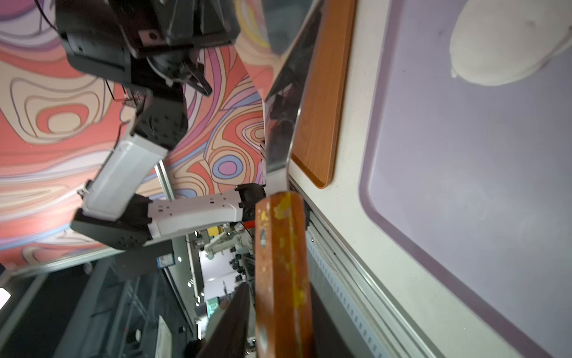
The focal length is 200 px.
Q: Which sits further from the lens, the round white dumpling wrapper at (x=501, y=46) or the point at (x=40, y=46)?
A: the point at (x=40, y=46)
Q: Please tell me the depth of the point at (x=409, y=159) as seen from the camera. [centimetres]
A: 20.9 centimetres
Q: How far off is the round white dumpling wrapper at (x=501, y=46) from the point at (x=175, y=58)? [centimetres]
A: 28.3 centimetres
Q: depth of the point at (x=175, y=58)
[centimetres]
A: 22.5 centimetres
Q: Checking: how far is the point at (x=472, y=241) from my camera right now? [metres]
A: 0.168 metres
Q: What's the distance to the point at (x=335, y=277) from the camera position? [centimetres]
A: 40.3 centimetres
